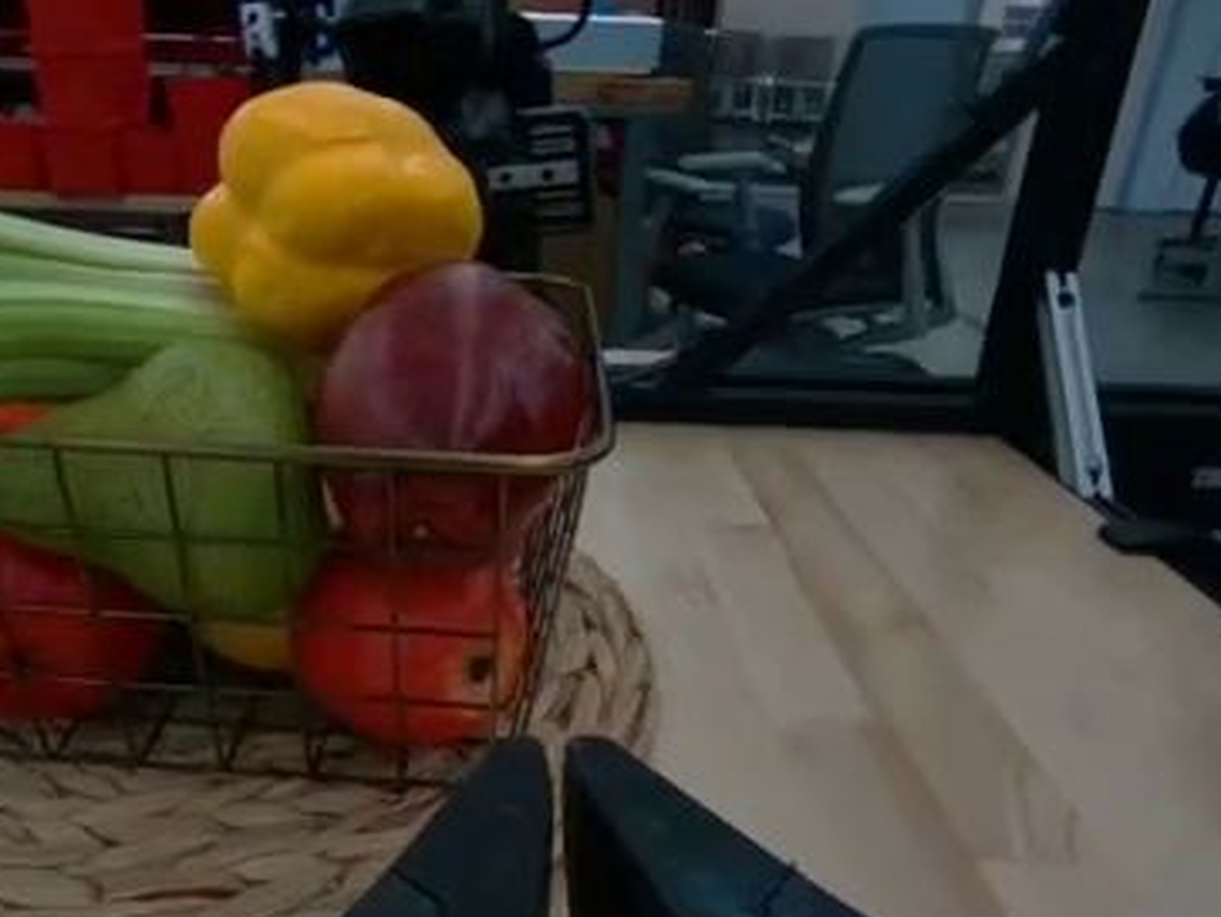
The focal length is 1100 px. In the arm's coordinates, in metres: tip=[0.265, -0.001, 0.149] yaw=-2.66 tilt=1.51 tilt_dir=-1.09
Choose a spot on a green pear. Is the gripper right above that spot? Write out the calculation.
Green pear: at (177, 477)
Going straight down, the gripper lands: below the image
Error right in the image ~ -0.088 m
Error up in the image ~ 0.187 m
Image right, in the arm's axes = (cos(yaw), sin(yaw)) = (cos(-2.66), sin(-2.66)) = (-0.886, -0.463)
Image up, in the arm's axes = (-sin(yaw), cos(yaw)) = (0.463, -0.886)
Move = error right * image right + error up * image up = -0.088 * (-0.886, -0.463) + 0.187 * (0.463, -0.886) = (0.165, -0.125) m
New position = tip + move = (0.265, -0.001) + (0.165, -0.125) = (0.430, -0.126) m
Distance to move = sqrt(0.165**2 + (-0.125)**2) = 0.207 m
Lined up (within 0.02 m)? 0.207 >= 0.02, so no
